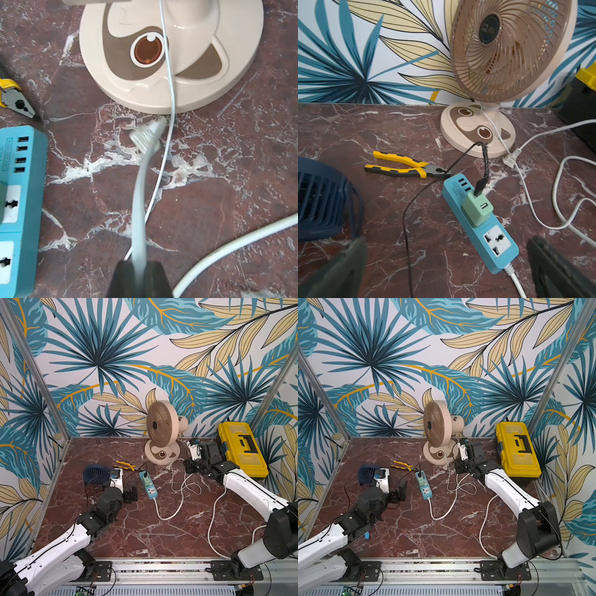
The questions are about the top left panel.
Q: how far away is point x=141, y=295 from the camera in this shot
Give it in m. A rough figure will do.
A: About 0.08 m from the camera.
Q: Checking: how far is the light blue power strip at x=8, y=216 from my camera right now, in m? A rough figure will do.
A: Looks like 0.27 m.
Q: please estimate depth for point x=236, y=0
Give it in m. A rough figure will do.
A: The camera is 0.30 m from point x=236, y=0.
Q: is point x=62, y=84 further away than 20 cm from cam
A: yes
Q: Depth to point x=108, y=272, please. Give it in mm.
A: Maybe 275 mm.
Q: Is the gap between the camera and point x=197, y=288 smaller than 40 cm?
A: yes
